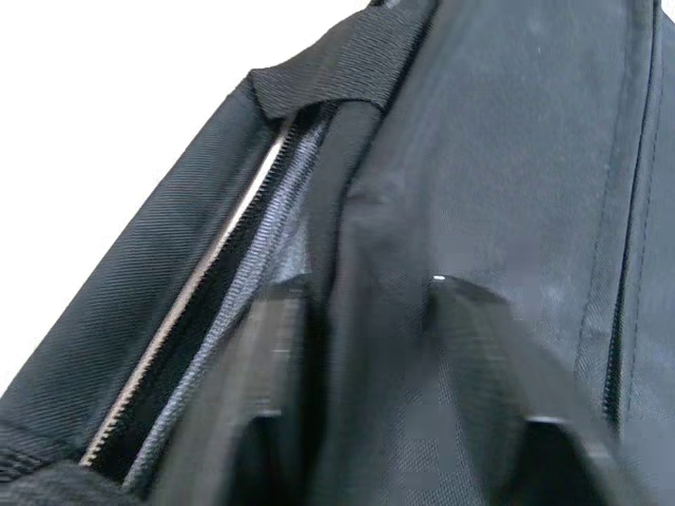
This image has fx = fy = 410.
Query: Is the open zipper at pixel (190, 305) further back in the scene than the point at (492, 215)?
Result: no
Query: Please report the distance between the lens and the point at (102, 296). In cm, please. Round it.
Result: 8 centimetres
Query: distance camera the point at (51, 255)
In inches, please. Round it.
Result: 4 inches
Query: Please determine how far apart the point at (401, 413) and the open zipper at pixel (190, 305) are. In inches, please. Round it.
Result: 2 inches
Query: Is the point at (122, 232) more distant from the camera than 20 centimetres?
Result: no
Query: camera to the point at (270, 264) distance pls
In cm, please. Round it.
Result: 9 centimetres
